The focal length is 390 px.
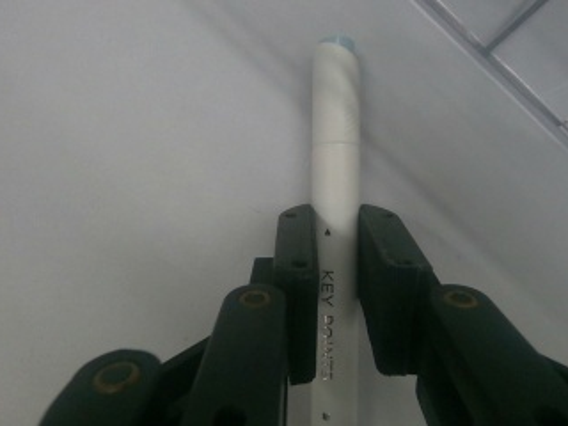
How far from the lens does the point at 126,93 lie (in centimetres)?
11.4

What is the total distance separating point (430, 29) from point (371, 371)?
0.331 feet

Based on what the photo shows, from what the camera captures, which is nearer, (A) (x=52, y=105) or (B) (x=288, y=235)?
(B) (x=288, y=235)

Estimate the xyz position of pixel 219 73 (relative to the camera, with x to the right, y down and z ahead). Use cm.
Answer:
(-1.9, -4.1, 11.3)

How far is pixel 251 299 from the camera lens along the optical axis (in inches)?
2.53

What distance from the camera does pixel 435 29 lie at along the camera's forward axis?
111 mm

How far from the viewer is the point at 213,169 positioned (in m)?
0.11

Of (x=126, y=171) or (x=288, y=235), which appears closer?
(x=288, y=235)

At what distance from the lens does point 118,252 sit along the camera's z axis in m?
0.11

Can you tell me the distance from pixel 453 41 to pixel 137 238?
10.9 cm

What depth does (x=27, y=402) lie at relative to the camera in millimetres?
114

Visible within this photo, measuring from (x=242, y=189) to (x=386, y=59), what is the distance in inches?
2.23

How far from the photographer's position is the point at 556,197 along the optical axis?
10.9 cm

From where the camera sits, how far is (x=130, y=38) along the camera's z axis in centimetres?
11.4

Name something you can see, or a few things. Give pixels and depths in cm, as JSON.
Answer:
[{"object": "white marker", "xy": [336, 134], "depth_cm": 10.1}]

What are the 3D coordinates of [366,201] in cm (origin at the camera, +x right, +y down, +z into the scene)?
(2.4, -0.3, 11.1)
